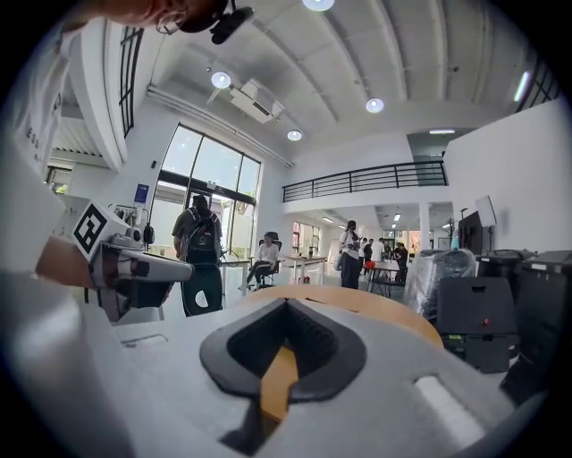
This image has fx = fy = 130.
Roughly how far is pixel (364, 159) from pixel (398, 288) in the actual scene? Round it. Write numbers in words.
thirteen feet

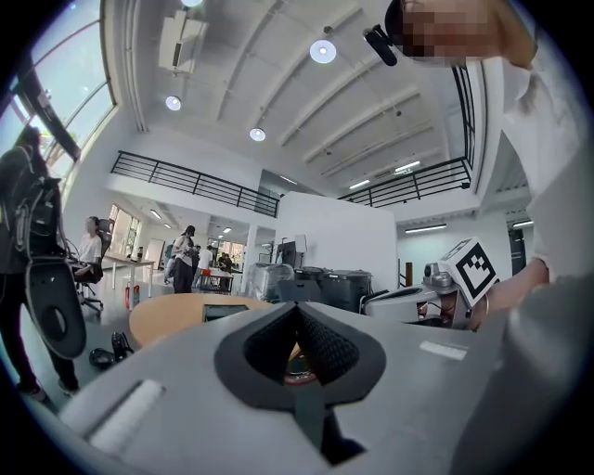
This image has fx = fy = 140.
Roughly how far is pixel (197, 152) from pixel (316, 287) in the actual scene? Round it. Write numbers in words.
seventeen feet

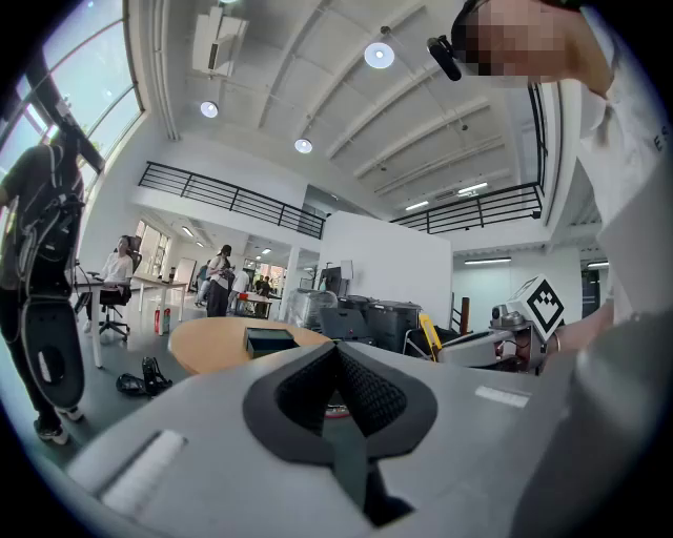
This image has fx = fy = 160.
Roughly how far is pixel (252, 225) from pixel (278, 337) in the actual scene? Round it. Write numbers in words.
thirteen feet

